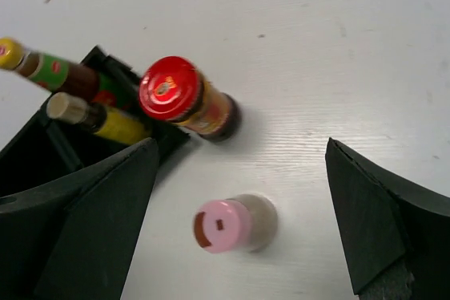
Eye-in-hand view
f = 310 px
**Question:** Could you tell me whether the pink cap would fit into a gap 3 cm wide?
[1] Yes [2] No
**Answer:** 2

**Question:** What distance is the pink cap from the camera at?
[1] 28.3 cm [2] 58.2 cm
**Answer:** 1

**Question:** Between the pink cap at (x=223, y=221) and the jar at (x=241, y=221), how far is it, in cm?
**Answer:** 1.6 cm.

